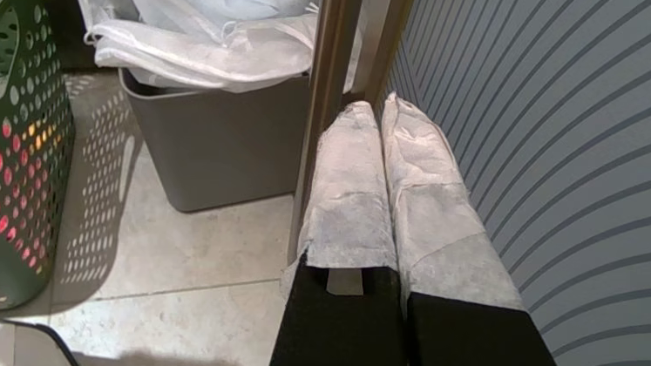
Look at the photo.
Which object has the greater depth, the metal post seen at (338, 0) or the surface at (216, 95)? Answer in a sentence.
The surface at (216, 95) is farther.
Which is at a greater distance from the camera, the surface at (20, 267) or the surface at (562, 25)? Answer in a sentence.
The farther one is the surface at (20, 267).
closest to cam between the surface at (171, 247) and the surface at (267, 23)? Answer in a sentence.
The surface at (267, 23) is closest.
